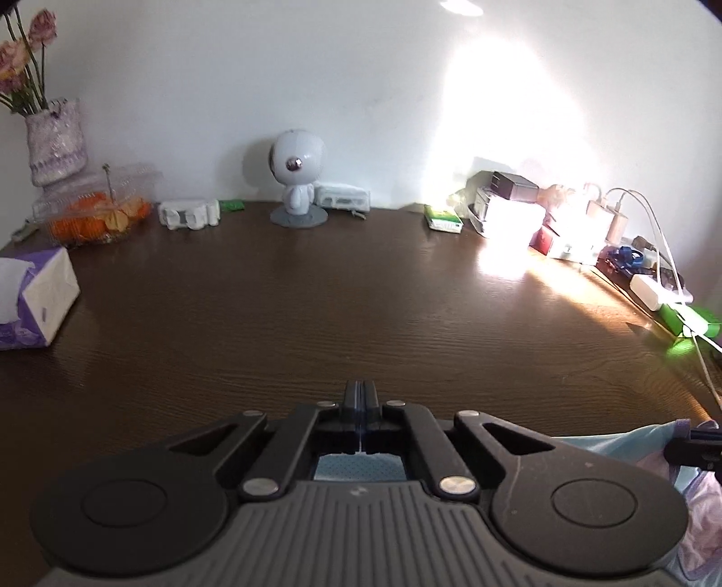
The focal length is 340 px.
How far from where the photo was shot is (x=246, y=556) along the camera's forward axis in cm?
4.1

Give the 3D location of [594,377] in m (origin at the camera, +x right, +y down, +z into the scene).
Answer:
(0.230, 0.071, 0.271)

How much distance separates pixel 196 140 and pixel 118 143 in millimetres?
182

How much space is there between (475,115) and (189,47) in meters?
0.48

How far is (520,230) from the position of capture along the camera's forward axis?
1.564ft

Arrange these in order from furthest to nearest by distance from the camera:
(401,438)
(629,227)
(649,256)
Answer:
(629,227), (649,256), (401,438)

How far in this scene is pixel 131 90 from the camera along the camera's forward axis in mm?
403

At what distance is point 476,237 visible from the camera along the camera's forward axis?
19.15 inches

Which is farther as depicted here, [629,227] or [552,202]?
[629,227]

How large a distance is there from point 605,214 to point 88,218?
852 mm

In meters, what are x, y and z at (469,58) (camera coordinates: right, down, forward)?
(0.162, -0.374, 0.390)

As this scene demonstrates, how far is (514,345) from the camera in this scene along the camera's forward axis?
303 mm

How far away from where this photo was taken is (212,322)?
29.2 cm

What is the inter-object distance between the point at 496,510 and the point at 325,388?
206mm

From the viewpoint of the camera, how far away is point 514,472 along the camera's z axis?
0.200 ft

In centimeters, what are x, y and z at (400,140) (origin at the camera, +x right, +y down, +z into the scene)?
(6.2, -25.9, 48.2)

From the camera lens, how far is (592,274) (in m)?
0.44

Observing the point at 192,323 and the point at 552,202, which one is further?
the point at 552,202

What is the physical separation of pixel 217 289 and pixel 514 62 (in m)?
0.53

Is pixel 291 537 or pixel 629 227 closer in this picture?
pixel 291 537

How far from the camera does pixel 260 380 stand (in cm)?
24.8

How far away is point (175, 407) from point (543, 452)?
24.0 centimetres

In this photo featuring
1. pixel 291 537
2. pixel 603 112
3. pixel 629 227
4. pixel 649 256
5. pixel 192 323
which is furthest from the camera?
pixel 629 227
